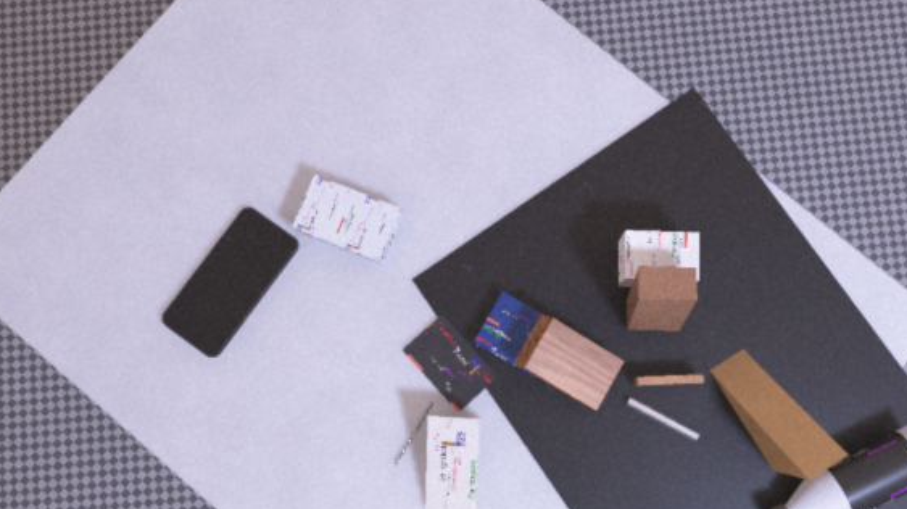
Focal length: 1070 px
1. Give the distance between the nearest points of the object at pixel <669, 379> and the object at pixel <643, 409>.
0.01 meters
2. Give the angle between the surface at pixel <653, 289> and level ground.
10 deg
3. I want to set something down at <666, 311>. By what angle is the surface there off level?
79 deg
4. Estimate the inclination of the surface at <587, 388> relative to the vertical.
72 deg
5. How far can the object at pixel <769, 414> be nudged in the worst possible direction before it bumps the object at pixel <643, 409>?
0.04 meters
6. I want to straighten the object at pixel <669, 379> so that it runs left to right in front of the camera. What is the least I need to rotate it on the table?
2 deg
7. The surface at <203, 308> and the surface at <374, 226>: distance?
0.19 meters
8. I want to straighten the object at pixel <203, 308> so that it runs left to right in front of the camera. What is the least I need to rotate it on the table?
54 deg
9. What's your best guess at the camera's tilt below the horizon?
81 deg
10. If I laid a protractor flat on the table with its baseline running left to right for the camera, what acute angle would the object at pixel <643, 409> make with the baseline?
28 deg
